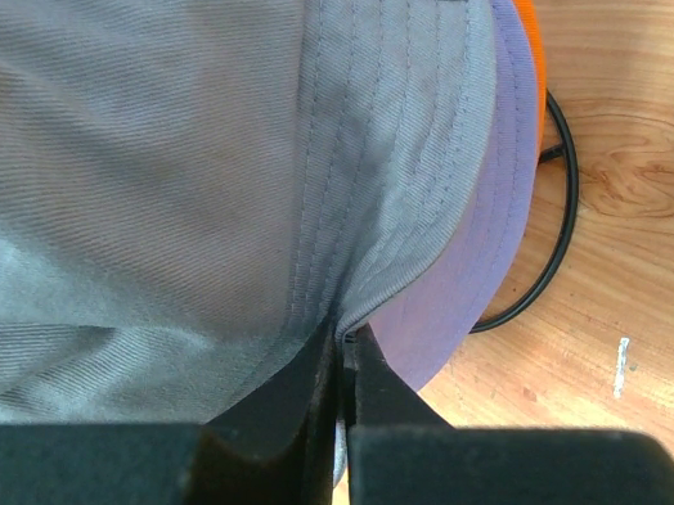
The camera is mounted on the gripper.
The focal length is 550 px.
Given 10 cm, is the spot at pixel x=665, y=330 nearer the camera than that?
no
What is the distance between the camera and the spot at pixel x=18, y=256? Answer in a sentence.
The distance between the lens and the spot at pixel x=18, y=256 is 11.8 cm.
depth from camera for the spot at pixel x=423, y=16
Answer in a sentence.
The spot at pixel x=423, y=16 sits 14.2 cm from the camera.
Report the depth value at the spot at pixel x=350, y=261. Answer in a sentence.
From where the picture was taken, the spot at pixel x=350, y=261 is about 14.2 cm away.
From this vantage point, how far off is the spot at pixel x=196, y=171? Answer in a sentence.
From the look of it, the spot at pixel x=196, y=171 is 13.1 cm from the camera.
